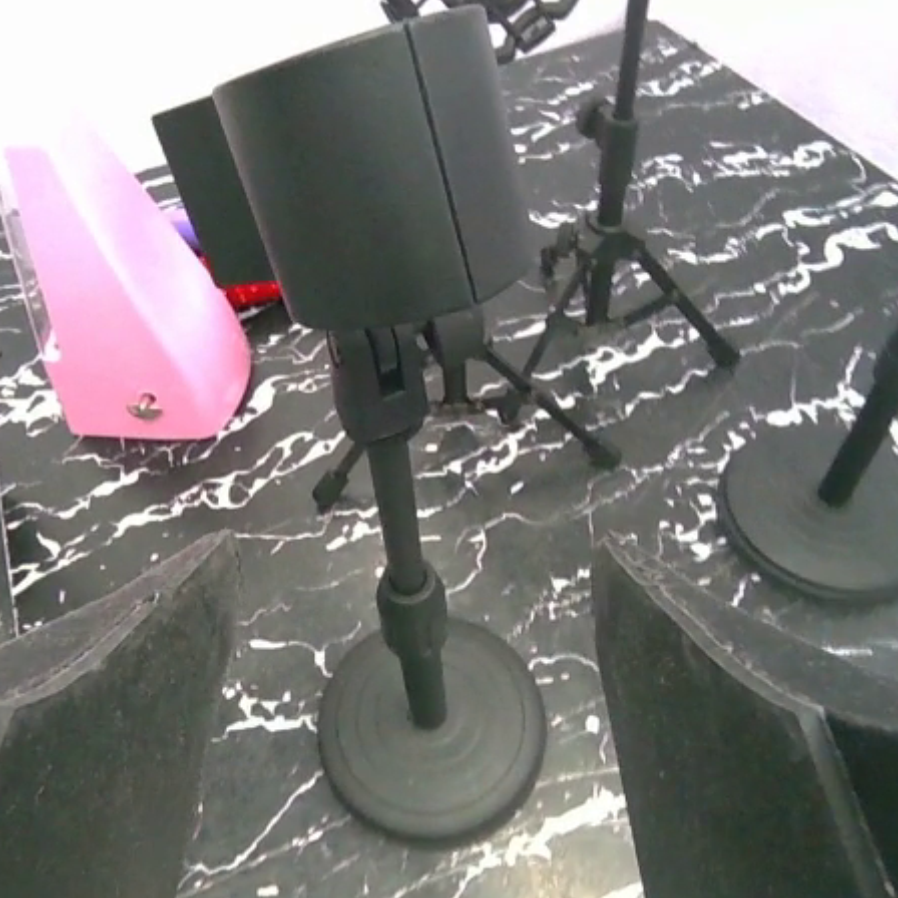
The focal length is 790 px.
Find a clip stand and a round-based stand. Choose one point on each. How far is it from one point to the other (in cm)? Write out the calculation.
Clip stand: pixel (840, 532), depth ~ 41.2 cm
Round-based stand: pixel (443, 786), depth ~ 36.0 cm
Difference in the image plane ~ 23.9 cm
Depth difference = 41.2 - 36.0 = 5.2 cm
Distance = sqrt(difference in the image plane**2 + depth difference**2) = sqrt(23.9**2 + 5.2**2) = 24.5 cm
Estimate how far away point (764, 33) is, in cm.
70.0
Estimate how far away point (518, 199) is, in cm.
12.2
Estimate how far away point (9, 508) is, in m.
0.48
